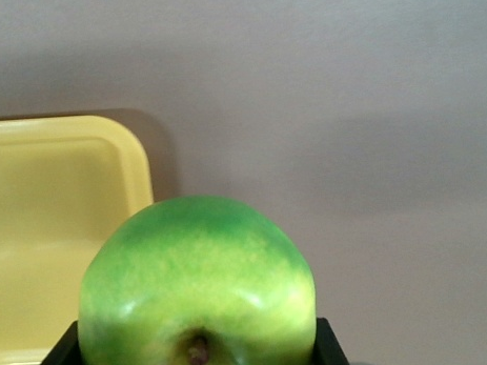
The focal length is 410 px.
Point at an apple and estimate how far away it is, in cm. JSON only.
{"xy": [198, 315], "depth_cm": 11.7}
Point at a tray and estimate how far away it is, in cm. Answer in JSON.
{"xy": [4, 207], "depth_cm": 31.7}
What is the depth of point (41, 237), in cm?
32.8
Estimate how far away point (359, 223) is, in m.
0.335
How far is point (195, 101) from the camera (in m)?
0.295
